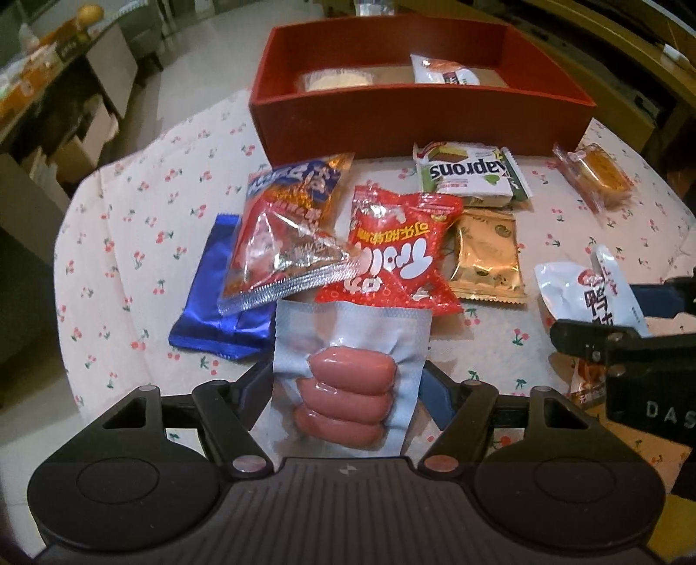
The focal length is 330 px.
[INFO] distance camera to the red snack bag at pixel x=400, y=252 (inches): 7
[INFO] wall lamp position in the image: Not visible
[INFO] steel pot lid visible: No
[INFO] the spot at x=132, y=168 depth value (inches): 10
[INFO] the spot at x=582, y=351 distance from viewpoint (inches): 5
